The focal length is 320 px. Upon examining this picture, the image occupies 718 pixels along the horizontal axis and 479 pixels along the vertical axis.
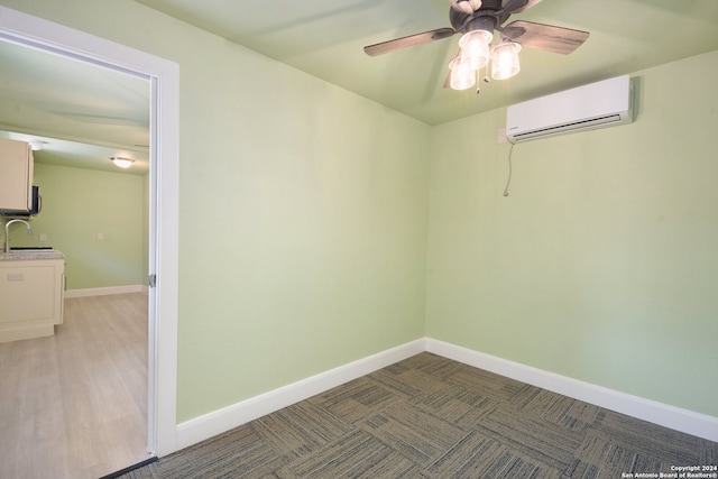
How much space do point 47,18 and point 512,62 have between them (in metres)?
2.09

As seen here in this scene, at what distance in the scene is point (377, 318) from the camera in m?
3.01

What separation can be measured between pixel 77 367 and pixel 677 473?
447cm

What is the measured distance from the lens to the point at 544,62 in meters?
2.13

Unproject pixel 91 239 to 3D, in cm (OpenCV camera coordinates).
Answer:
(-500, 0, 603)

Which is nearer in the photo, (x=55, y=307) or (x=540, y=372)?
(x=540, y=372)

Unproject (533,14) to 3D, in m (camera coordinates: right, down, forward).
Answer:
(0.91, -1.17, 1.67)

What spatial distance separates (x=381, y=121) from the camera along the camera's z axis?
2938mm

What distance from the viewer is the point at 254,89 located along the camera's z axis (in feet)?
6.90

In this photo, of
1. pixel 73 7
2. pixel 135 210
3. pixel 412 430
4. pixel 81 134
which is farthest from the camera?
pixel 135 210

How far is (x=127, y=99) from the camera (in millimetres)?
2742

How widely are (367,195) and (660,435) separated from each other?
260 cm

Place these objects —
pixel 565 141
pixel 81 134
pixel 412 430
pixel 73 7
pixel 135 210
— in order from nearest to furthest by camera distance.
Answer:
pixel 73 7
pixel 412 430
pixel 565 141
pixel 81 134
pixel 135 210

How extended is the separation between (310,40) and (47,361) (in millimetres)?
3733

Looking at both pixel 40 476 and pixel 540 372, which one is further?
pixel 540 372

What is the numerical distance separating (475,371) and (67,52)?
11.6 ft

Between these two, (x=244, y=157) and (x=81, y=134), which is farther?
(x=81, y=134)

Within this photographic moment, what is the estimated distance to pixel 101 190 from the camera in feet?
20.1

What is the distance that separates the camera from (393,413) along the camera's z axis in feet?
7.49

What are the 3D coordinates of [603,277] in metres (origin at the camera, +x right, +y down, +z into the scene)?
(1.83, 0.29, 2.42)

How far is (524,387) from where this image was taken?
8.82 ft

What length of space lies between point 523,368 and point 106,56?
3.55 meters

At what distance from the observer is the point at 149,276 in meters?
1.81
